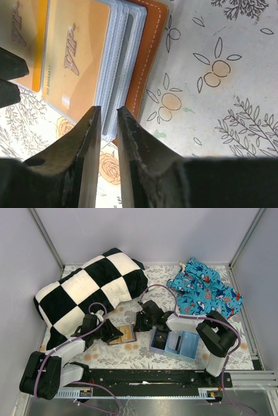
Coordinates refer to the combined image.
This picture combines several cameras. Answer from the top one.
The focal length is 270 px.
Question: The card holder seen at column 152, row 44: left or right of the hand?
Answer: My answer: right.

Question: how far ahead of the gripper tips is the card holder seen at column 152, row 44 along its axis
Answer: The card holder seen at column 152, row 44: 3.2 cm.

